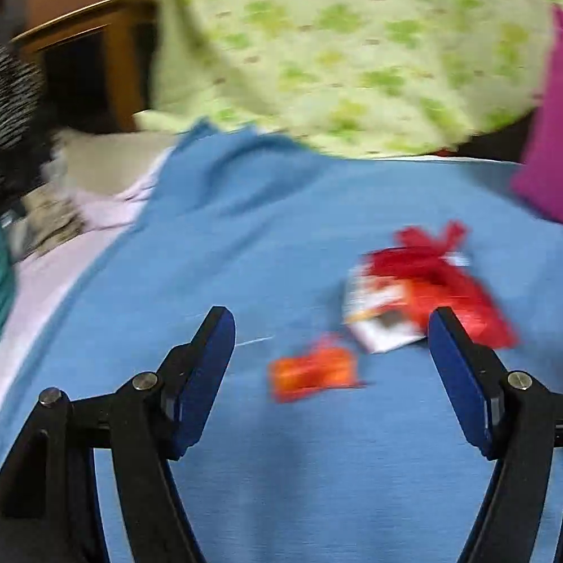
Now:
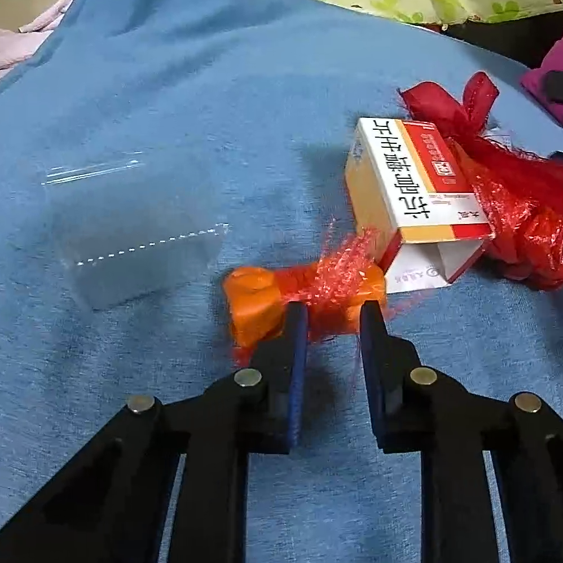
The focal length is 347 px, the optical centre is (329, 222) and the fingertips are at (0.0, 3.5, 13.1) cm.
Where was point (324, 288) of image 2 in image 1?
[315, 364]
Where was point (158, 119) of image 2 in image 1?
[234, 279]
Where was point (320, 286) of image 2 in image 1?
[313, 363]
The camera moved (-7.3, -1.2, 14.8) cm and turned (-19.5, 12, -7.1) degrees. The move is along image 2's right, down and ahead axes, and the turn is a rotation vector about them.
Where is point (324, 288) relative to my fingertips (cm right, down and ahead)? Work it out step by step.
Match in image 1: (315, 364)
Lens distortion: small
With the camera's turn undone = (315, 364) rotated by (19.5, -12, 7.1) degrees = (234, 234)
Disparity in x = 234 - 324 = -90 px
Pixels from centre = 234 - 329 = -95 px
Depth = (focal length * move right - pixels from centre * move ahead) / disparity = (347 * (-7.3) - (-95) * 14.8) / (-90) = (-2533.1 - (-1406)) / (-90) = -1127.1 / (-90) = 12.5 cm
Right of the camera = (x - centre x) * depth / focal length = (324 - 329) * 12.5 / 347 = -0.2 cm
Down from the camera = (y - centre y) * depth / focal length = (288 - 222) * 12.5 / 347 = 2.4 cm
Offset = (right, down, depth) - fingertips = (-0.2, 2.4, 12.5) - (0.0, 3.5, 13.1) = (-0.2, -1.1, -0.6) cm
Between the fingers? maybe
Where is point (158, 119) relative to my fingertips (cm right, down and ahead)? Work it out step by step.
Match in image 1: (234, 279)
Lens distortion: too large to triangulate
Depth by eye: about 21.1 cm
Right of the camera: about -11.7 cm
Down from the camera: about -7.1 cm
Offset = (right, down, depth) - fingertips = (-11.7, -7.1, 21.1) - (0.0, 3.5, 13.1) = (-11.7, -10.6, 8.0) cm
Between the fingers? no
